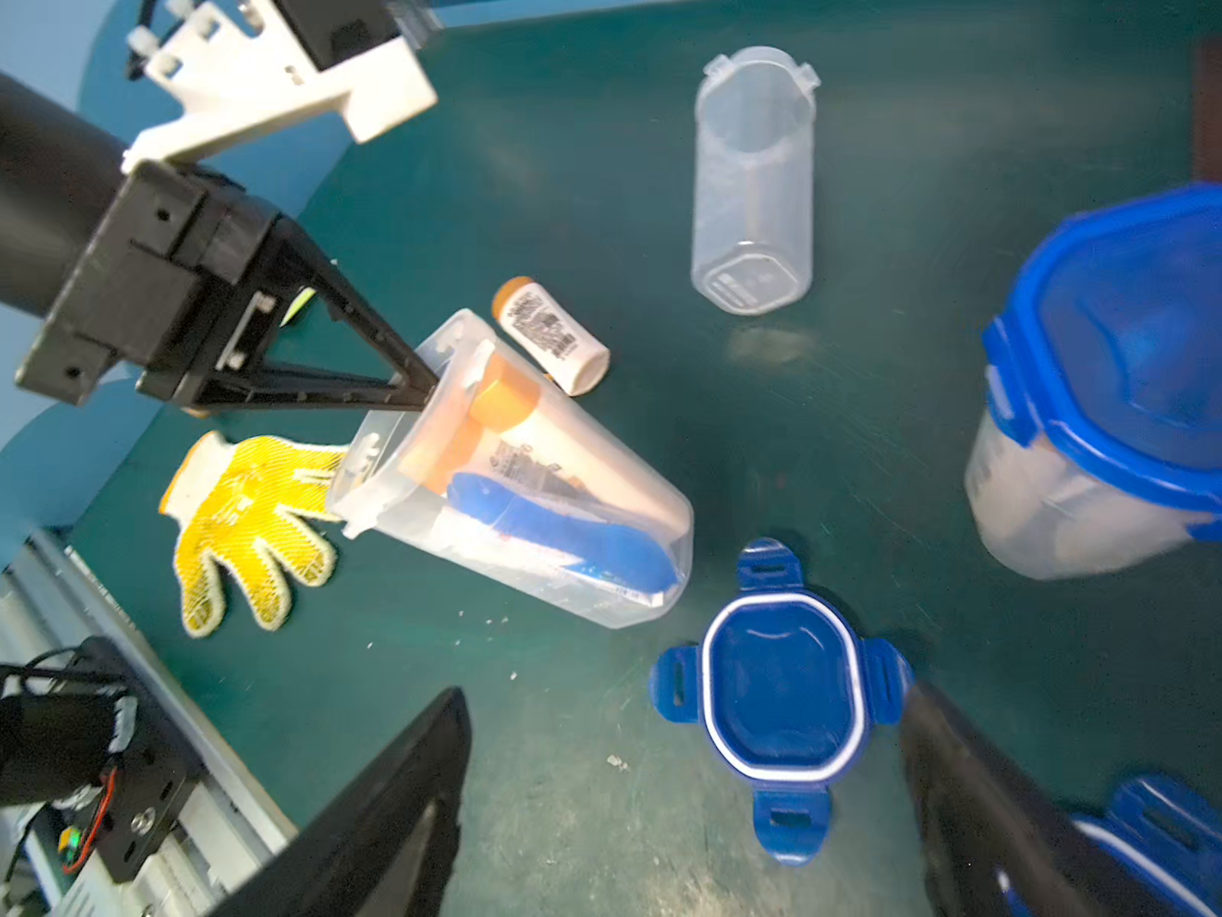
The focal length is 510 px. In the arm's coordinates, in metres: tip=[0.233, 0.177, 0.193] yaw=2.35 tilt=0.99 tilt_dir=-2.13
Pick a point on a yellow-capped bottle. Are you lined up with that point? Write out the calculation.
Yellow-capped bottle: pixel (506, 400)
Where the gripper would land if it went straight down: (797, 723)
Error right in the image ≈ -0.081 m
Error up in the image ≈ 0.099 m
Image right, in the arm's axes = (cos(yaw), sin(yaw)) = (cos(2.35), sin(2.35)) = (-0.703, 0.711)
Image up, in the arm's axes = (-sin(yaw), cos(yaw)) = (-0.711, -0.703)
Move = error right × image right + error up × image up = -0.081 × (-0.703, 0.711) + 0.099 × (-0.711, -0.703) = (-0.013, -0.127) m
New position = tip + move = (0.233, 0.177) + (-0.013, -0.127) = (0.220, 0.050) m
Length of the move = √((-0.013)² + (-0.127)²) = 0.128 m
Lined up (within 0.02 m)? 0.128 ≥ 0.02, so no
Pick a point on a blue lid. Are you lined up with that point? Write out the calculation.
Blue lid: pixel (783, 714)
Where the gripper would land if it went straight down: (797, 723)
Error right in the image ≈ -0.006 m
Error up in the image ≈ 0.003 m
Image right, in the arm's axes = (cos(yaw), sin(yaw)) = (cos(2.35), sin(2.35)) = (-0.703, 0.711)
Image up, in the arm's axes = (-sin(yaw), cos(yaw)) = (-0.711, -0.703)
Move = error right × image right + error up × image up = -0.006 × (-0.703, 0.711) + 0.003 × (-0.711, -0.703) = (0.002, -0.006) m
New position = tip + move = (0.233, 0.177) + (0.002, -0.006) = (0.235, 0.171) m
Length of the move = √(0.002² + (-0.006)²) = 0.006 m
Lined up (within 0.02 m)? 0.006 < 0.02, so yes
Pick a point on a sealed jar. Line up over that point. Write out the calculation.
Sealed jar: pixel (1175, 380)
Where the gripper would land if it went straight down: (797, 723)
Error right in the image ≈ 0.120 m
Error up in the image ≈ 0.073 m
Image right, in the arm's axes = (cos(yaw), sin(yaw)) = (cos(2.35), sin(2.35)) = (-0.703, 0.711)
Image up, in the arm's axes = (-sin(yaw), cos(yaw)) = (-0.711, -0.703)
Move = error right × image right + error up × image up = 0.120 × (-0.703, 0.711) + 0.073 × (-0.711, -0.703) = (-0.136, 0.034) m
New position = tip + move = (0.233, 0.177) + (-0.136, 0.034) = (0.097, 0.211) m
Length of the move = √((-0.136)² + 0.034²) = 0.140 m
Lined up before the move (within 0.02 m)? 0.140 ≥ 0.02, so no
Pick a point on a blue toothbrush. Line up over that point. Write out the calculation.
Blue toothbrush: pixel (575, 528)
Where the gripper would land if it went straight down: (797, 723)
Error right in the image ≈ -0.073 m
Error up in the image ≈ 0.067 m
Image right, in the arm's axes = (cos(yaw), sin(yaw)) = (cos(2.35), sin(2.35)) = (-0.703, 0.711)
Image up, in the arm's axes = (-sin(yaw), cos(yaw)) = (-0.711, -0.703)
Move = error right × image right + error up × image up = -0.073 × (-0.703, 0.711) + 0.067 × (-0.711, -0.703) = (0.004, -0.099) m
New position = tip + move = (0.233, 0.177) + (0.004, -0.099) = (0.237, 0.078) m
Length of the move = √(0.004² + (-0.099)²) = 0.099 m
Lined up before the move (within 0.02 m)? 0.099 ≥ 0.02, so no
